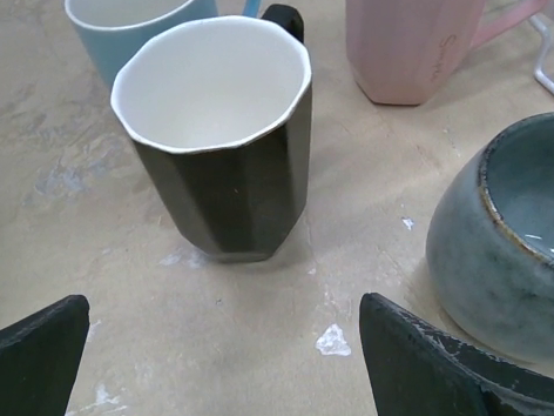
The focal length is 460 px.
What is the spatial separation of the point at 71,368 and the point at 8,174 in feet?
0.814

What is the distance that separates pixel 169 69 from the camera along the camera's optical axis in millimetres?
210

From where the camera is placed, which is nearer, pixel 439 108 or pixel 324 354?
pixel 324 354

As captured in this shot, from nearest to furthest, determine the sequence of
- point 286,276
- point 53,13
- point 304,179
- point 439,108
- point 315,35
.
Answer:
point 304,179
point 286,276
point 439,108
point 315,35
point 53,13

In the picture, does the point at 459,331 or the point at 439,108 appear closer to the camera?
the point at 459,331

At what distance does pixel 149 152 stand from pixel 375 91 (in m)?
0.192

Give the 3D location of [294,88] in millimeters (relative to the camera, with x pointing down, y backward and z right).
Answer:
(-51, -200, 7)

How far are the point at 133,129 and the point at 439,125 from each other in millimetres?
217

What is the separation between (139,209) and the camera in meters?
0.294

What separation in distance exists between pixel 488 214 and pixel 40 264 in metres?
0.252

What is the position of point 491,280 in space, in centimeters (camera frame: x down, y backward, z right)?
(2.8, -17.8, 8.2)

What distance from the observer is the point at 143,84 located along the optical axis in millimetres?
201

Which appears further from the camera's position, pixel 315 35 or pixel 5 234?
pixel 315 35

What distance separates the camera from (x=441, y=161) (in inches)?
11.71

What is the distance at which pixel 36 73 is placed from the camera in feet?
1.272

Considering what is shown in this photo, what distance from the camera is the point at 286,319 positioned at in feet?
0.804

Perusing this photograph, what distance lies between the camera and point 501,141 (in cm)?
19.3

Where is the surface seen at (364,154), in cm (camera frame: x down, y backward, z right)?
(-3.5, -30.6, 5.7)

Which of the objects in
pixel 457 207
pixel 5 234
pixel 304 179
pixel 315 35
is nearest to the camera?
pixel 457 207

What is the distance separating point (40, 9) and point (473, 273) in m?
0.465

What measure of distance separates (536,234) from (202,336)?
0.185 meters

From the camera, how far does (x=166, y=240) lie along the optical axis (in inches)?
11.00

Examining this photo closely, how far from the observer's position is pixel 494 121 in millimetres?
313
